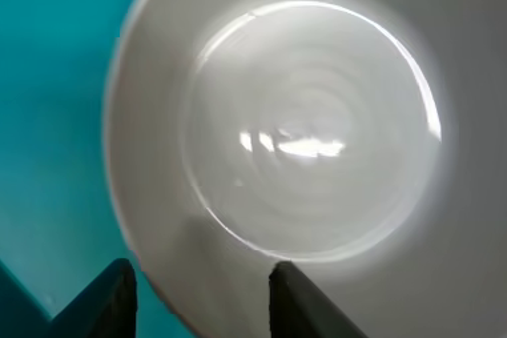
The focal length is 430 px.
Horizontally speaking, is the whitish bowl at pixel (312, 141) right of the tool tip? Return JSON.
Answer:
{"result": true}
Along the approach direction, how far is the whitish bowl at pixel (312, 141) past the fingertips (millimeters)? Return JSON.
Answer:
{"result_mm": 45}
